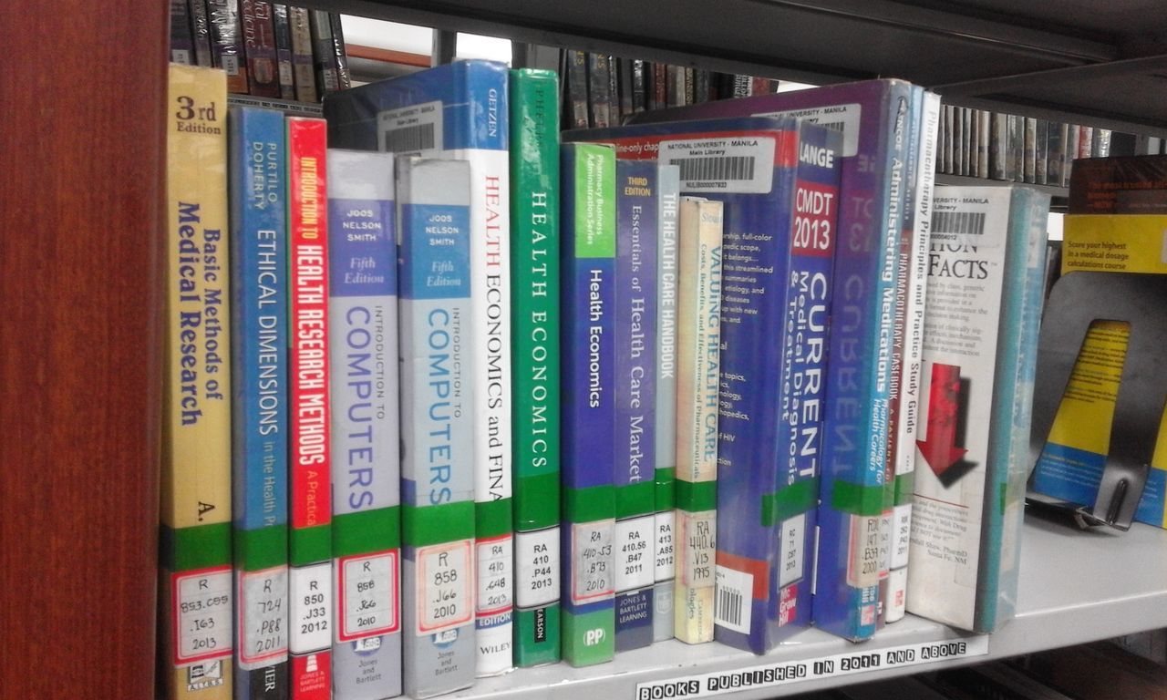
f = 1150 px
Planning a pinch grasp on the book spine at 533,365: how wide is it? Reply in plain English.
Probably around 0.018 meters.
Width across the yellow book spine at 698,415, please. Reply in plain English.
I'd put it at 0.018 meters.
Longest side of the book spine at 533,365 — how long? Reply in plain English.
That's around 0.252 meters.
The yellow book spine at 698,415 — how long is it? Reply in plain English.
It's about 0.203 meters long.
